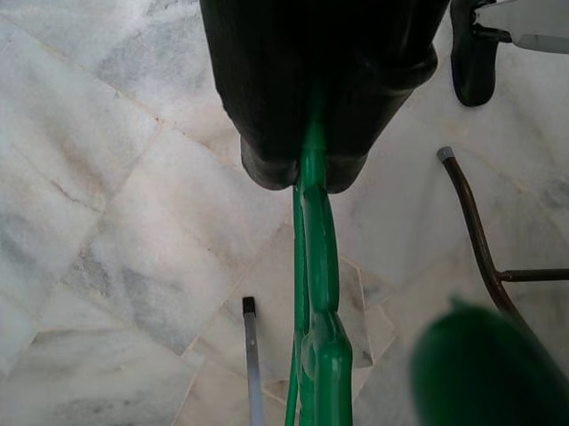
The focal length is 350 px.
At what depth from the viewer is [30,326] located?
2.093 ft

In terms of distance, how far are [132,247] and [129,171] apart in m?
0.133

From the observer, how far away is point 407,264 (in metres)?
0.651

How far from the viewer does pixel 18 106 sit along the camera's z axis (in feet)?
1.952

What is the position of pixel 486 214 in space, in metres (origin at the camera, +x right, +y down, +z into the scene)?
(0.369, -0.007, 0.644)

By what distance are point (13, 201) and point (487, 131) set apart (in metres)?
0.840

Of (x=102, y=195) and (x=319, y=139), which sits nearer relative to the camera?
(x=319, y=139)

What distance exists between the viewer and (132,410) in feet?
2.192

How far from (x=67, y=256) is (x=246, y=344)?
0.356 meters

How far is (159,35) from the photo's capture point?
0.587 metres

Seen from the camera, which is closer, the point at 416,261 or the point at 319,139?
the point at 319,139

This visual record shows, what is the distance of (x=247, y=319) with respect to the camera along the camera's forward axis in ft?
2.029

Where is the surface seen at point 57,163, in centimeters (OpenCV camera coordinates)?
(-39.2, -9.4, 60.8)

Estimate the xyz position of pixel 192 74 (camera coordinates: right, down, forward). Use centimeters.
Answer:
(-15.5, -24.2, 59.6)

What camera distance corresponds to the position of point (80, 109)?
601mm

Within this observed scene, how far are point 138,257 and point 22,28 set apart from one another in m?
0.422

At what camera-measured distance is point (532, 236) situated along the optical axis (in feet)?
2.145

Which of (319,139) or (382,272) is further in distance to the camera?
(382,272)

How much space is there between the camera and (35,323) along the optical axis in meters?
0.638

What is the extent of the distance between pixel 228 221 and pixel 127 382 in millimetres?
361

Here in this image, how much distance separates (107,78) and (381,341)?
2.222 ft
